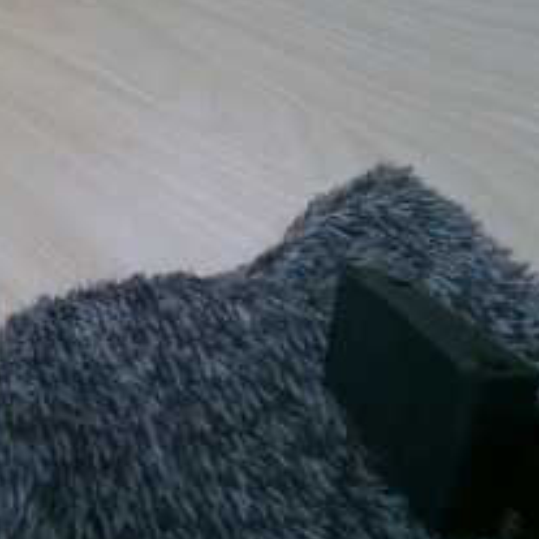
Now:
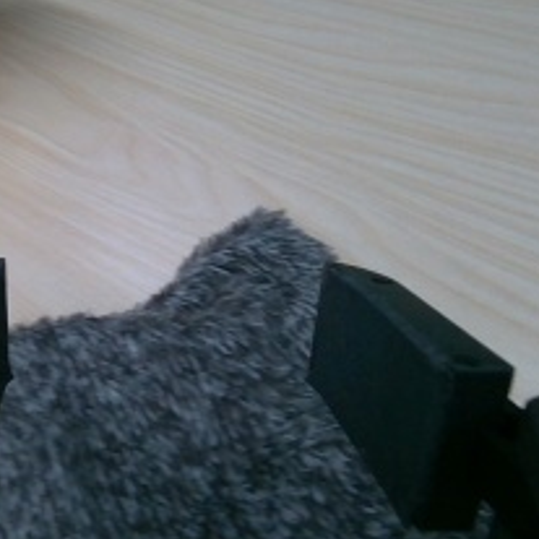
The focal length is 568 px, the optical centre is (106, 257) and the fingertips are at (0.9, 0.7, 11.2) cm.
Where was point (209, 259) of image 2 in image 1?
[326, 218]
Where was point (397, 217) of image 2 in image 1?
[532, 183]
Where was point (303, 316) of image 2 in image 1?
[438, 291]
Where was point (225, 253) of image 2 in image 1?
[345, 213]
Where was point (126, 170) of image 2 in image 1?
[210, 115]
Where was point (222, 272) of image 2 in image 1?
[341, 234]
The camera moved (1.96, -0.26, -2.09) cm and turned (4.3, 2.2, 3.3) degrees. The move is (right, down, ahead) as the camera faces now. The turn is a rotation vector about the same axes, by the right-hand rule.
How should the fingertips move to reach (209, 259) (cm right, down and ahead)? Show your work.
In image 1: (326, 218)
Lens distortion: small
Without the rotation = (326, 218) rotated by (-4.3, -2.2, -3.3) degrees = (299, 249)
Shift in x = 299 − 209 = 90 px
Pixels from centre = 299 − 106 = 193 px
Depth = (focal length × move right − pixels from centre × move ahead) / shift = (568 × 1.96 − 193 × (-2.09)) / 90 = (1113.28 − (-403.37)) / 90 = 1516.65 / 90 = 16.9 cm
Right of the camera = (x − centre x) × depth / focal length = (209 − 106) × 16.9 / 568 = 3.1 cm
Down from the camera = (y − centre y) × depth / focal length = (259 − 257) × 16.9 / 568 = 0.1 cm
From the fingertips = (right, down, depth) − fingertips = (3.1, 0.1, 16.9) − (0.9, 0.7, 11.2) = (2.2, -0.6, 5.7) cm
Would the fingertips close on that exact spot? no
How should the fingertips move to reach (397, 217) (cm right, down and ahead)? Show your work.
In image 1: (532, 183)
Lens distortion: small
Without the rotation = (532, 183) rotated by (-4.3, -2.2, -3.3) degrees = (492, 205)
Shift in x = 492 − 397 = 95 px
Pixels from centre = 492 − 106 = 386 px
Depth = (focal length × move right − pixels from centre × move ahead) / shift = (568 × 1.96 − 386 × (-2.09)) / 95 = (1113.28 − (-806.74)) / 95 = 1920.02 / 95 = 20.2 cm
Right of the camera = (x − centre x) × depth / focal length = (397 − 106) × 20.2 / 568 = 10.3 cm
Down from the camera = (y − centre y) × depth / focal length = (217 − 257) × 20.2 / 568 = -1.4 cm
From the fingertips = (right, down, depth) − fingertips = (10.3, -1.4, 20.2) − (0.9, 0.7, 11.2) = (9.4, -2.1, 9.0) cm
Would the fingertips close on that exact spot? no
